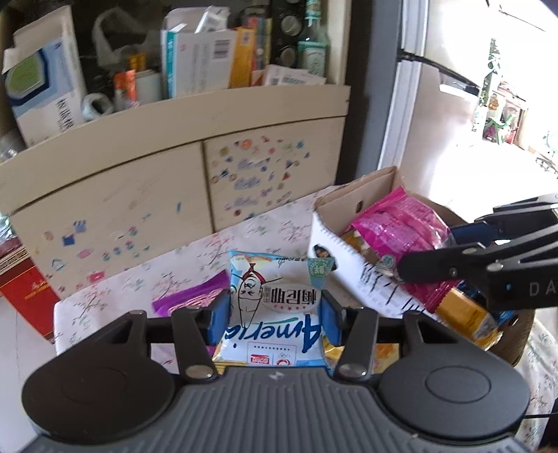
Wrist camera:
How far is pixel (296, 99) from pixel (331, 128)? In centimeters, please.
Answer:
Approximately 10.0 centimeters.
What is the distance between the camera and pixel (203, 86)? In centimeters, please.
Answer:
Depth: 26.6 centimeters.
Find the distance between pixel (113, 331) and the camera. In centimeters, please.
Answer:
Maybe 7.2 centimeters.
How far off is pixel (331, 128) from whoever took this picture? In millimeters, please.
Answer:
Pixel (331, 128) sits about 417 millimeters away.
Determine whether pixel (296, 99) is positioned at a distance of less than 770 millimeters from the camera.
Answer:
yes
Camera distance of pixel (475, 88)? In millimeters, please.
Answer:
543 millimeters or so.
